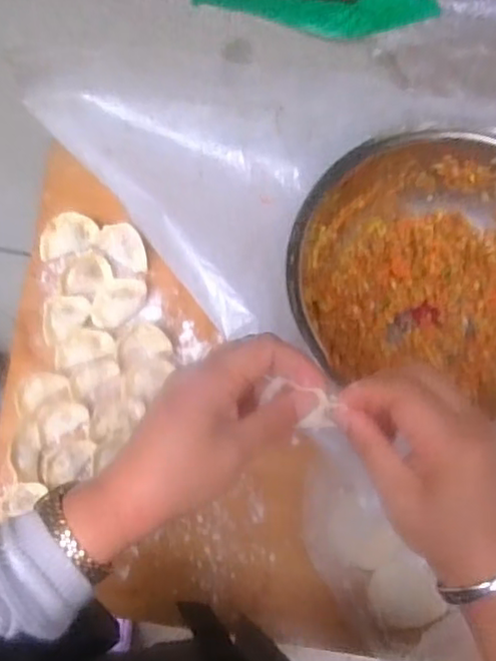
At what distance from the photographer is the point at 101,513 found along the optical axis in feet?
1.021

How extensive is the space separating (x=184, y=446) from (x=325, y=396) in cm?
9.0

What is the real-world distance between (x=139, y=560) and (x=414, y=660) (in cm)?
26.1

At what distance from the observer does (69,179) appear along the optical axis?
0.674 meters

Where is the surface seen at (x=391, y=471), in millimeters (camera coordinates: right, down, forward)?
(77, 78, 344)

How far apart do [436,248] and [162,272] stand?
0.891ft

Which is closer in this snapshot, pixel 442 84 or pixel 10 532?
pixel 10 532

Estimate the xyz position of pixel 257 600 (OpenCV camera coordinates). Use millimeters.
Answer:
(9, 255, 563)

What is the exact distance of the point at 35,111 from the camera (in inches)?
25.82

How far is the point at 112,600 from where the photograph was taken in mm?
542

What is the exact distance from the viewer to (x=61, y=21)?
0.591 m

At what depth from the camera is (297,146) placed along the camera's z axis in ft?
2.181

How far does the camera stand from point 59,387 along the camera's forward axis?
1.950 ft

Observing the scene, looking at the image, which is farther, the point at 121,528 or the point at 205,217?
the point at 205,217

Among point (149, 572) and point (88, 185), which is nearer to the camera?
point (149, 572)

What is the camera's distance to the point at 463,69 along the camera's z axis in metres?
0.594

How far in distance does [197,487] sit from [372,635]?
0.319 m

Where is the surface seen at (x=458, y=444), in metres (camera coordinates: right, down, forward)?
(0.105, 0.060, 0.327)

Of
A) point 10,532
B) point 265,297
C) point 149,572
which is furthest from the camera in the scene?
point 265,297

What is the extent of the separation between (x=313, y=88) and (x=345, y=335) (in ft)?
0.717

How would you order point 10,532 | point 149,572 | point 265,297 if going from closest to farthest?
point 10,532
point 149,572
point 265,297

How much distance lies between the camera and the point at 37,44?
2.010 ft

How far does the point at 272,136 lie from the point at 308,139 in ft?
0.113
